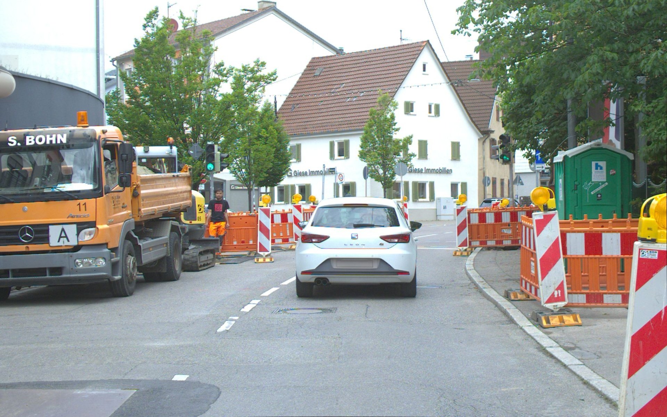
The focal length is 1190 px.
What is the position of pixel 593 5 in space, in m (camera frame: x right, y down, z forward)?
(3.47, -2.62, 15.75)

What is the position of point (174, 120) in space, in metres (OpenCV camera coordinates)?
(-5.50, -2.93, 41.89)

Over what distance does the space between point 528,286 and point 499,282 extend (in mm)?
942

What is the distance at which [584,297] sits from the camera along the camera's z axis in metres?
13.6

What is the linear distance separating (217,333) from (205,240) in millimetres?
13806

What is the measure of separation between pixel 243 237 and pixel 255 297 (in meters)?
12.6

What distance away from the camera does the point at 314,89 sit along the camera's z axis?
77.2 meters

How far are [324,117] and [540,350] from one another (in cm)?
6257

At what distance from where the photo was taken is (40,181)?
18.1 metres

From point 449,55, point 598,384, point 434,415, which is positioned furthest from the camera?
point 449,55

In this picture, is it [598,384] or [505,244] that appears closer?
[598,384]

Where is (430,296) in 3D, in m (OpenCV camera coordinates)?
(1.45, 1.35, 17.41)

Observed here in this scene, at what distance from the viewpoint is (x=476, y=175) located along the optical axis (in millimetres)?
74373

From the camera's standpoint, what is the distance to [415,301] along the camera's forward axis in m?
16.6

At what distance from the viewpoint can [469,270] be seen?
2382 centimetres

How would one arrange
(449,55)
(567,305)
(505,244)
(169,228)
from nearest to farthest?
(567,305) < (169,228) < (505,244) < (449,55)

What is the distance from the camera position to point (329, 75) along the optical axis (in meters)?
77.6

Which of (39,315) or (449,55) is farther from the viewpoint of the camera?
(449,55)

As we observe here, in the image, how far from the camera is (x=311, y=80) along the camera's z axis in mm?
78455

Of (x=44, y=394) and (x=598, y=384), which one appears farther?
(x=598, y=384)

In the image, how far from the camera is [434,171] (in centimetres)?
7181

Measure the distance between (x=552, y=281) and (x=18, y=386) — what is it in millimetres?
6141

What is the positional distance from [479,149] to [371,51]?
9.32 m
